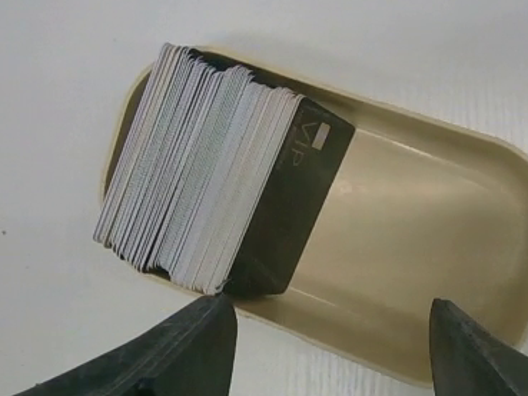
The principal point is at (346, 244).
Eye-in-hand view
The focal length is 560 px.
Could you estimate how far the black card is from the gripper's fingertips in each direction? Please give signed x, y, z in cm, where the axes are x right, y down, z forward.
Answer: [-1.6, -3.3, 7.9]
